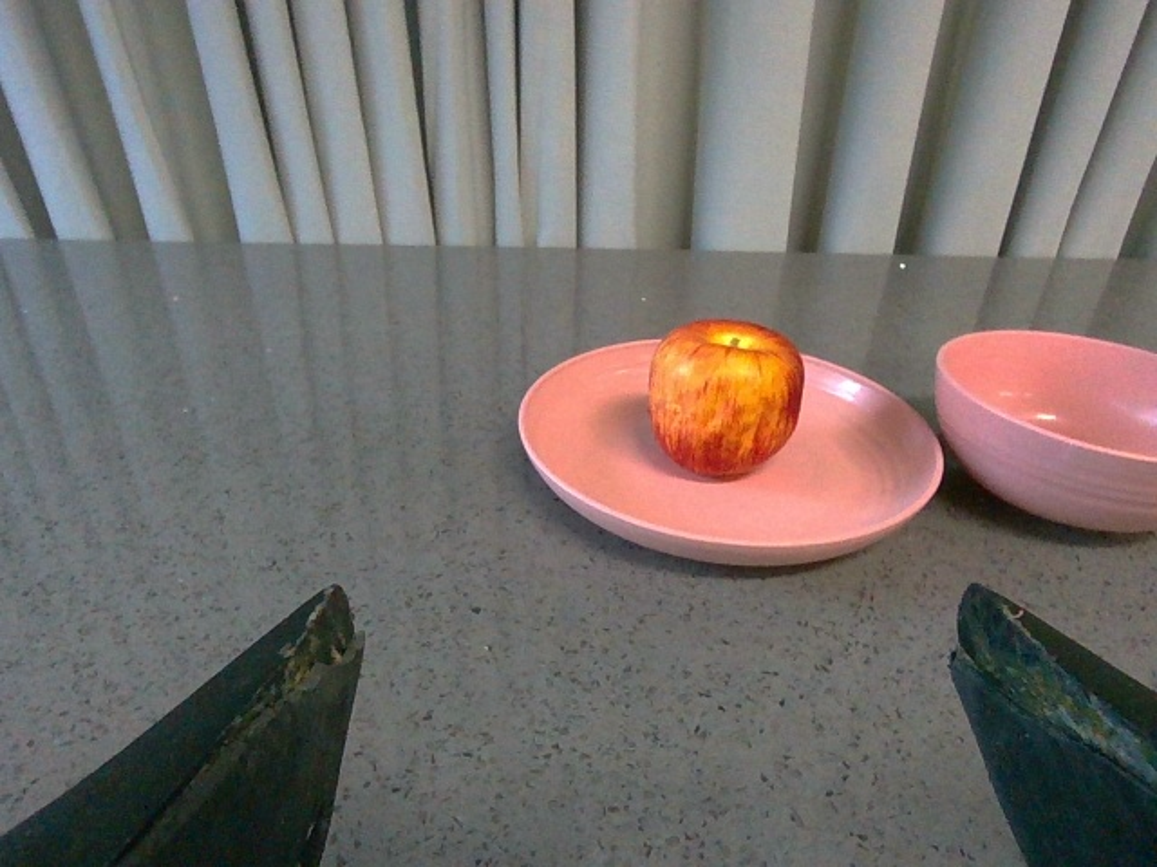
**Imagine arms parked at each side of the frame. Which arm, right or left, would need to stretch less to reach the plate seen at 857,470?**
Right.

**After a quarter turn to the right, which edge would the bowl seen at 1067,407 be closer to, the bottom or top?**
Bottom.

